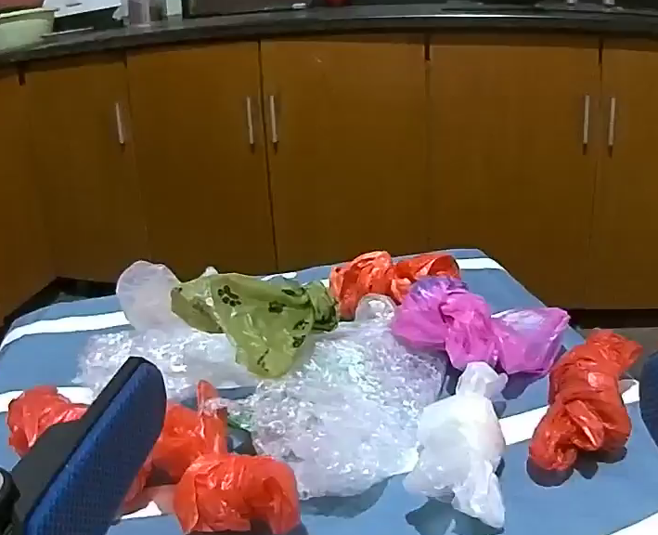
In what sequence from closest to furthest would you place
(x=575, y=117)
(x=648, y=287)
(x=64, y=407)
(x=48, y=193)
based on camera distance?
(x=64, y=407) → (x=575, y=117) → (x=648, y=287) → (x=48, y=193)

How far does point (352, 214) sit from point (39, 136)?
94.3 centimetres

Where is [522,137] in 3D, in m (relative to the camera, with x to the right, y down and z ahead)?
(0.417, -0.280, 1.168)

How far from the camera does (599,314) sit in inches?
53.01

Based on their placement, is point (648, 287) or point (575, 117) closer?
point (575, 117)

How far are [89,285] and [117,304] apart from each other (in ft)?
4.038

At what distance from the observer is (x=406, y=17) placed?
3.643 ft

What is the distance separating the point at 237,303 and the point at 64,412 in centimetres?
14.3

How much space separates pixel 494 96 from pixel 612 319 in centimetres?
65.8

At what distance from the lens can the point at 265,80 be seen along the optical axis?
4.111 ft

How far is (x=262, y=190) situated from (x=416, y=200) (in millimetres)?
372

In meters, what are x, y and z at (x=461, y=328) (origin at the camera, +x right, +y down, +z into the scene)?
(0.099, 0.047, 0.425)

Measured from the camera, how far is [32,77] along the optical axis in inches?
55.50

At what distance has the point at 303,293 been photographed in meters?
0.424

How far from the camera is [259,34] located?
1212 mm

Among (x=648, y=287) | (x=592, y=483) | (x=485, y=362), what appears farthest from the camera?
(x=648, y=287)

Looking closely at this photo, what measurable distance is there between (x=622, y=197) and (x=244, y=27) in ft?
3.109

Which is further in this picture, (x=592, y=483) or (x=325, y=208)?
(x=325, y=208)

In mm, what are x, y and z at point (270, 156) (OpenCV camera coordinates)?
(-140, -258, 1330)

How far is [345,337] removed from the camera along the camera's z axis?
445 mm

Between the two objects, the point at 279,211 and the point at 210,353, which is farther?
the point at 279,211

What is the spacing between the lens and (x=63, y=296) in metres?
1.701

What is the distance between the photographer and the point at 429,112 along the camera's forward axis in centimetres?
119.7
